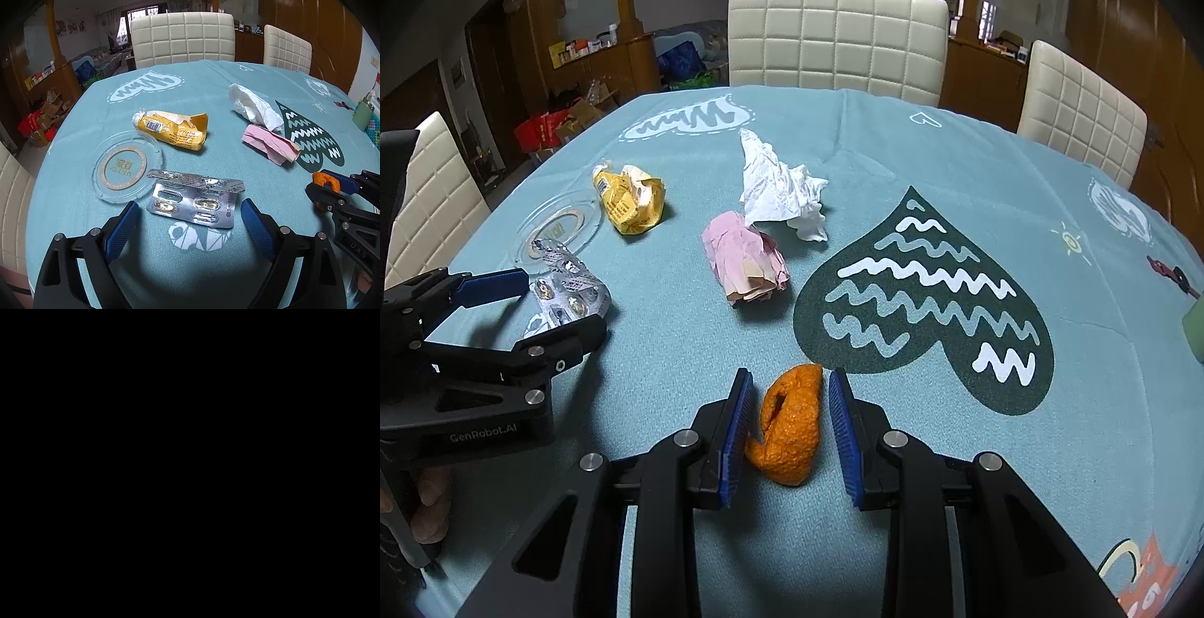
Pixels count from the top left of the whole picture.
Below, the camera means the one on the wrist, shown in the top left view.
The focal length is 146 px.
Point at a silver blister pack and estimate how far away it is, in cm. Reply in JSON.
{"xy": [192, 201], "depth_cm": 12.0}
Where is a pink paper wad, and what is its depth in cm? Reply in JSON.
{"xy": [268, 142], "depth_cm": 13.8}
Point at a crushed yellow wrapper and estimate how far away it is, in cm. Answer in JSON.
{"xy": [176, 133], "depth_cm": 15.0}
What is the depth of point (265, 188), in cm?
12.6
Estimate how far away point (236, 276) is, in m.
0.082
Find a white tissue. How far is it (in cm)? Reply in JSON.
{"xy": [254, 107], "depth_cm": 15.3}
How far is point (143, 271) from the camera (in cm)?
8.5
